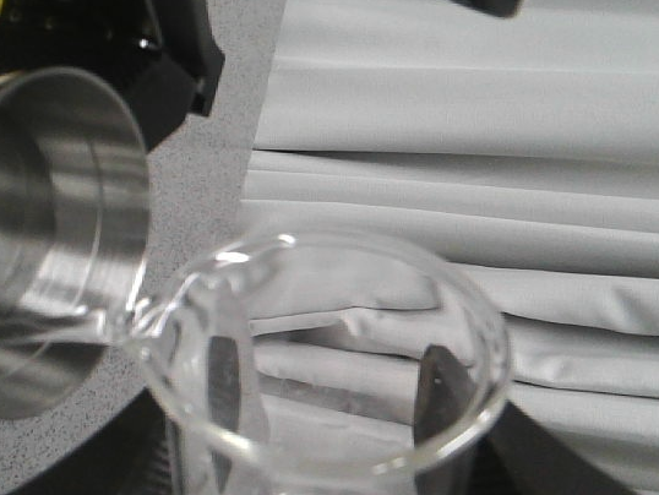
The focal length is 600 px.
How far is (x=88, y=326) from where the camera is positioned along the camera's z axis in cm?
9.4

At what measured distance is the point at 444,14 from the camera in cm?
63.6

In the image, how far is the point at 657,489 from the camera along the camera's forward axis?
45.5 cm

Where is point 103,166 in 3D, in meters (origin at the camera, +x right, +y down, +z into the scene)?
(-0.036, -0.013, 0.096)

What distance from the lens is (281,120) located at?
0.608m

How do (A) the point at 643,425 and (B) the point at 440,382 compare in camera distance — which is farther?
(A) the point at 643,425

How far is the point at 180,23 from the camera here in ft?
0.393

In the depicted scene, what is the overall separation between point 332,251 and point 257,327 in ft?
0.112

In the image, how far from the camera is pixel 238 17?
0.531 meters

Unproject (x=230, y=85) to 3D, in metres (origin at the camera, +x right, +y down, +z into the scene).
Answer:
(-0.089, -0.146, 0.535)

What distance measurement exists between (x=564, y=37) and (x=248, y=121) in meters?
0.333

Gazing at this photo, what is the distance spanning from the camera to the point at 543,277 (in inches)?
19.62

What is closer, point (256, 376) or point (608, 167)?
point (256, 376)

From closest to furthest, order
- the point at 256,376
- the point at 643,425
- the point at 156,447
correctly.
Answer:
the point at 156,447, the point at 256,376, the point at 643,425

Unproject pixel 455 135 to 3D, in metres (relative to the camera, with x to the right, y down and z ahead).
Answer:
(0.120, -0.107, 0.570)

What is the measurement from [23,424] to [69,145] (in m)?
0.295

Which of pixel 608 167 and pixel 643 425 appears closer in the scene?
pixel 643 425

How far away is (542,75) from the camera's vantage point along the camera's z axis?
564 mm

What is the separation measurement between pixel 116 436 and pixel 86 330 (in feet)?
0.062

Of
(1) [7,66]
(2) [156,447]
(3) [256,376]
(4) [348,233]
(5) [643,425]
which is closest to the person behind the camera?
(2) [156,447]

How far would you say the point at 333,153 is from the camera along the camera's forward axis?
1.986 ft

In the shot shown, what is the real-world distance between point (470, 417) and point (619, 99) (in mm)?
537

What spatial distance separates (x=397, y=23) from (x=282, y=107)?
15.7 cm
